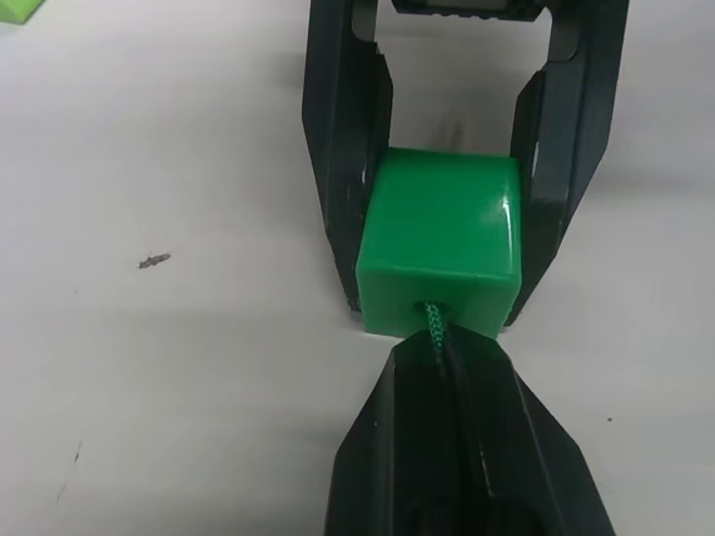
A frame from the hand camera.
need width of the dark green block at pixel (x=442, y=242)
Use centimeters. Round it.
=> 3 centimeters
